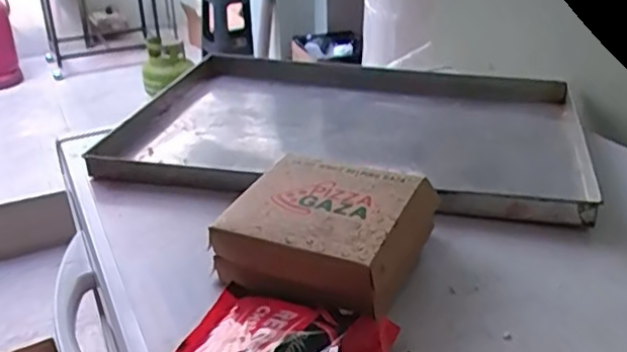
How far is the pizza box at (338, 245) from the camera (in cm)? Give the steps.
Opposite edges: (210, 224), (414, 267)
Actual span ≈ 19.5 cm
Span in the image = sqrt((414 - 210)^2 + (267 - 224)^2) = 208 px
Focal length ≈ 640 px
Depth = focal length * actual span / span in the image = 640 * 19.5 / 208 = 60.0 cm
